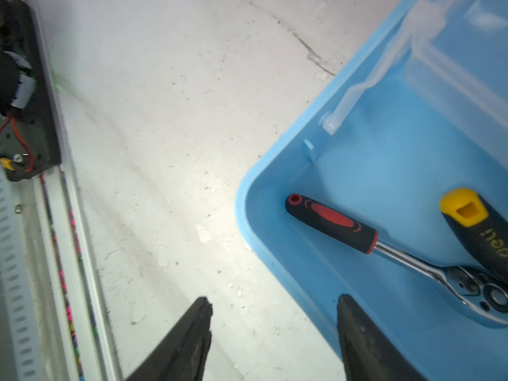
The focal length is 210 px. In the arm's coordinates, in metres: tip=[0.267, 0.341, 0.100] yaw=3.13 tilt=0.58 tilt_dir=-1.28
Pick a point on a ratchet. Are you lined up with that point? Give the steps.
Ratchet: pixel (479, 293)
Going straight down, the gripper lands at: (292, 262)
Offset right in the image ≈ 0.125 m
Offset up in the image ≈ -0.010 m
Image right, in the arm's axes = (cos(yaw), sin(yaw)) = (cos(3.13), sin(3.13)) = (-1.000, 0.012)
Image up, in the arm's axes = (-sin(yaw), cos(yaw)) = (-0.012, -1.000)
Move = offset right × image right + offset up × image up = 0.125 × (-1.000, 0.012) + (-0.010) × (-0.012, -1.000) = (-0.125, 0.011) m
Goal = tip + move = (0.267, 0.341) + (-0.125, 0.011) = (0.142, 0.352) m
Length of the move = √((-0.125)² + 0.011²) = 0.125 m
Lined up (within 0.02 m)? 0.125 ≥ 0.02, so no
